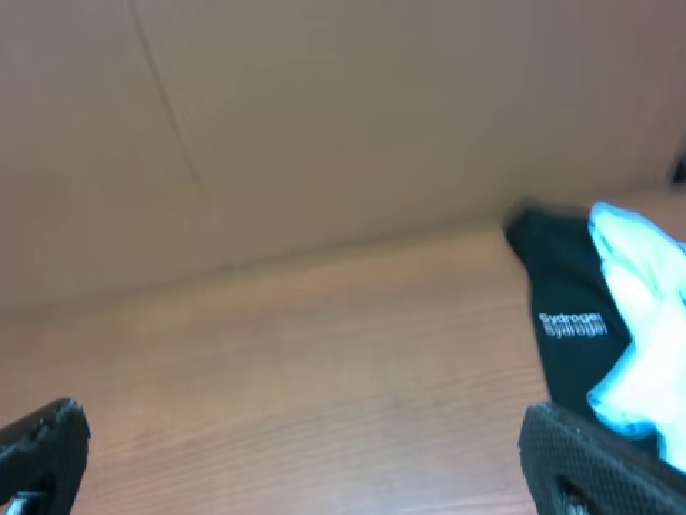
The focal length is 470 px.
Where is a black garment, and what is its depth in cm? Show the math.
Position in the image: (579, 324)
Edges: (533, 324), (613, 302)
Size in pixels = √((613 − 533)² + (324 − 302)²) = 83 px
Physical size ≈ 8.6 cm
Depth = focal length × physical size ÷ size in pixels = 470 × 8.6 ÷ 83 = 48.7 cm
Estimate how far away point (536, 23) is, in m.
0.50
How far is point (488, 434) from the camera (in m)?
0.43
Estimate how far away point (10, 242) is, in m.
0.63
